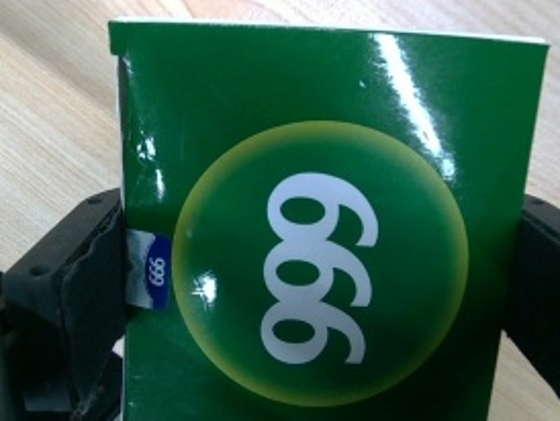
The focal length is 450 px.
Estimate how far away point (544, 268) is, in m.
0.075
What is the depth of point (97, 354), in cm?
7.5
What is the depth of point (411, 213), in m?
0.079
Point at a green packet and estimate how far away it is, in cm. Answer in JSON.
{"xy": [325, 144], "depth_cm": 7.8}
